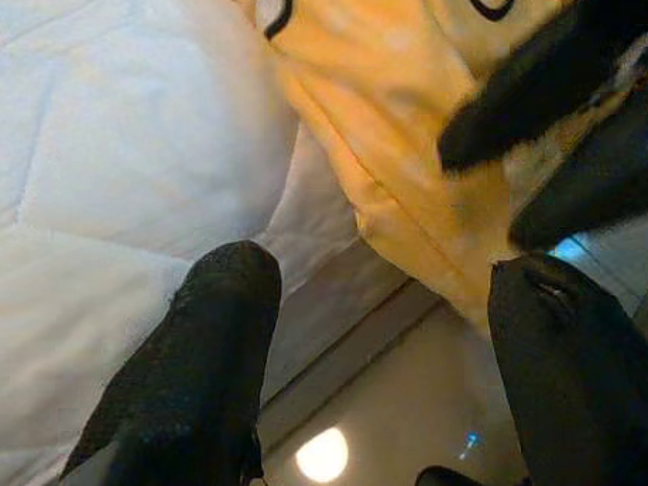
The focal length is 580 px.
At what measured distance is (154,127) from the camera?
27.3 cm

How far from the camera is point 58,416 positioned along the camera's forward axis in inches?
11.34

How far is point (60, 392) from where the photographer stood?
28.3 cm

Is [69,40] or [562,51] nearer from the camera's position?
[562,51]

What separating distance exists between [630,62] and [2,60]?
0.906 feet

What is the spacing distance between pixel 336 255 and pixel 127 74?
155mm

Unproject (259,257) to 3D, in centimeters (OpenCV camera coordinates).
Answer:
(-1.1, 0.3, 9.7)

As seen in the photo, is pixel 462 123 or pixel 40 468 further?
pixel 40 468

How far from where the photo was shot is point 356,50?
0.23 m

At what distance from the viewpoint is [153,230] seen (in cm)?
27.6

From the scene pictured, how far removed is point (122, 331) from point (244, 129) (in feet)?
0.38

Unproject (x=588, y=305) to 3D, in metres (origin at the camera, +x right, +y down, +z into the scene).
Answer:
(0.036, 0.009, 0.078)

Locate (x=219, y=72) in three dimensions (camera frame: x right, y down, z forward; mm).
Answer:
(-50, -82, 279)

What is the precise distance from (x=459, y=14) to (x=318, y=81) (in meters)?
0.07

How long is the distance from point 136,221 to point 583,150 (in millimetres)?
202

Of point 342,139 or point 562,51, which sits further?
point 342,139

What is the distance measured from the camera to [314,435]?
2.511 feet

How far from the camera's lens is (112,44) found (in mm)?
280

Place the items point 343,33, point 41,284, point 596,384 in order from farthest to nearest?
1. point 41,284
2. point 343,33
3. point 596,384

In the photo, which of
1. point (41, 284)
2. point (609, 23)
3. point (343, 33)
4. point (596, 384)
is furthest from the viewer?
point (41, 284)

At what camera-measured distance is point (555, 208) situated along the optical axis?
0.14m

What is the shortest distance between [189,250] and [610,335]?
23.4 centimetres

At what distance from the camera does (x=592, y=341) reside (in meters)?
0.07
